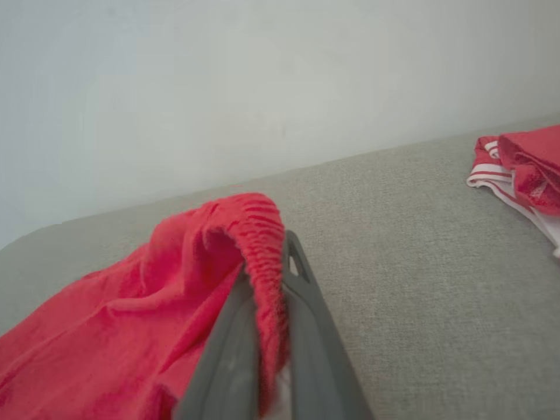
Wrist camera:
### The point at (x=36, y=175) vs the point at (x=122, y=127): is the first one nearer the camera?
No

### distance from camera to the point at (x=32, y=23)?
455 millimeters

### distance camera the point at (x=471, y=247)
189 millimeters

### Identify the one closer to the camera: the point at (x=337, y=91) or the point at (x=10, y=233).
The point at (x=337, y=91)

### Depth reading at the point at (x=253, y=16)?
412 millimeters

